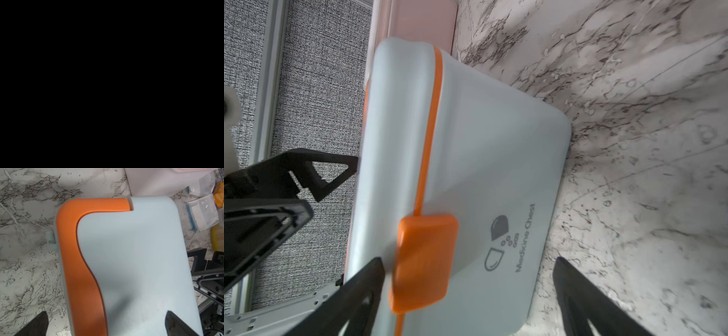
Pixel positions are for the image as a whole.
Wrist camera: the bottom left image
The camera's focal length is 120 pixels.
What move do the gripper fingers need, in their own frame, to reach the orange handle @ (78, 261)?
Left by 0.024 m, then up by 0.030 m, then forward by 0.030 m.

